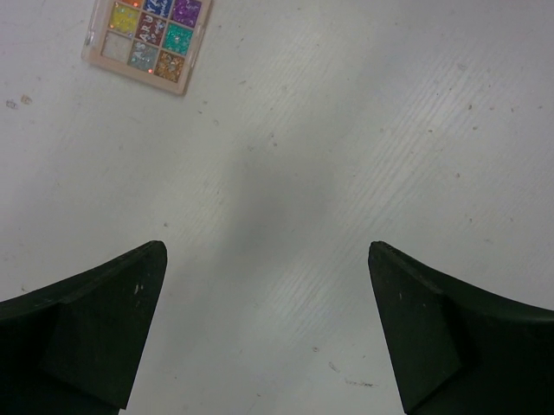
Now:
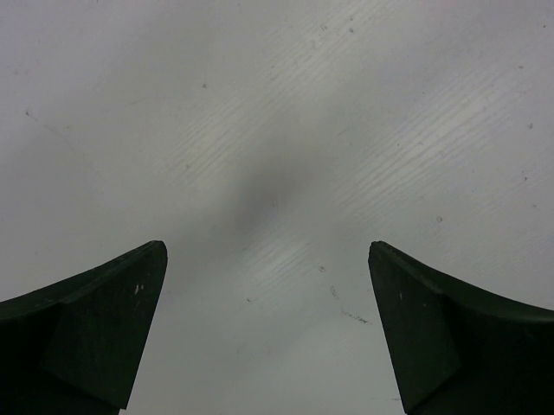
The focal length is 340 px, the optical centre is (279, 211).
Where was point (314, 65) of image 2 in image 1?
[251, 181]
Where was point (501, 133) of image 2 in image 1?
[434, 188]
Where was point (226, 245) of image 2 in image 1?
[223, 353]
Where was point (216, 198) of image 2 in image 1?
[202, 315]
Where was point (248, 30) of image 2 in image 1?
[187, 170]
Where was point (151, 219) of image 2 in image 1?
[151, 348]
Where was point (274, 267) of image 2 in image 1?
[272, 360]
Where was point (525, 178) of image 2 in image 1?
[470, 219]
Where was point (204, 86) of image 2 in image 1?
[164, 225]
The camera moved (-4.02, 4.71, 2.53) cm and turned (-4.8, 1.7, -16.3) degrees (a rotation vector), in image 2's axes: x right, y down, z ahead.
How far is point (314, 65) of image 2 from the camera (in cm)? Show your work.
In image 1: (251, 181)
Lens distortion: small
Without the rotation = (251, 181) rotated by (4.8, -1.7, 16.3) degrees = (254, 144)
Disparity in y = 144 - 65 = 79 px
Pixels from centre = 144 - 211 = -67 px
Depth = (focal length * move down - pixels from centre * move ahead) / disparity = (340 * 4.71 - (-67) * 2.53) / 79 = (1601.4 - (-169.51)) / 79 = 1770.91 / 79 = 22.4 cm
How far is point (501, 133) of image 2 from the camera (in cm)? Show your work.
In image 1: (434, 188)
Lens distortion: small
Without the rotation = (434, 188) rotated by (4.8, -1.7, 16.3) degrees = (427, 203)
Disparity in x = 427 - 501 = -74 px
Pixels from centre = 427 - 279 = 148 px
Depth = (focal length * move right - pixels from centre * move ahead) / disparity = (340 * (-4.02) - 148 * 2.53) / (-74) = (-1366.8 - 374.44) / (-74) = -1741.24 / (-74) = 23.5 cm
